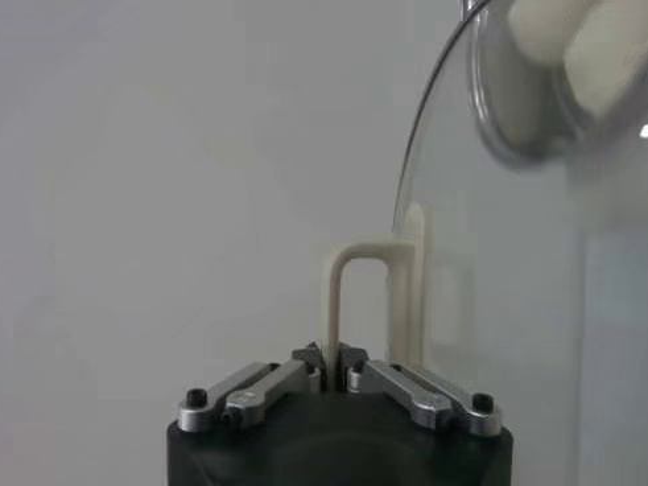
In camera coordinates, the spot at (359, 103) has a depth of 54.7 centimeters.
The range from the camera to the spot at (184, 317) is 56.8 centimeters.
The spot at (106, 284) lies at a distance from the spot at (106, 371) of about 11.9 centimeters.
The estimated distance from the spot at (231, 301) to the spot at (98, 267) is 18.1 centimeters.
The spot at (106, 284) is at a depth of 56.1 centimeters.
